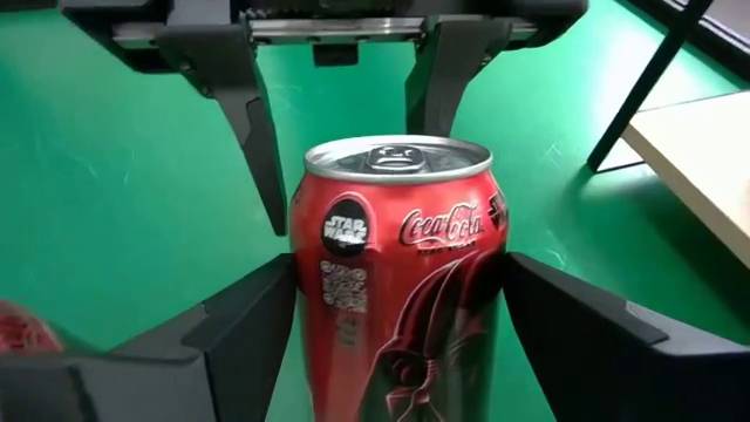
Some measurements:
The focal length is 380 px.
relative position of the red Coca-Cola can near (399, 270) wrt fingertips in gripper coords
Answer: Left 0.5 cm, then up 1.4 cm, then back 2.3 cm.
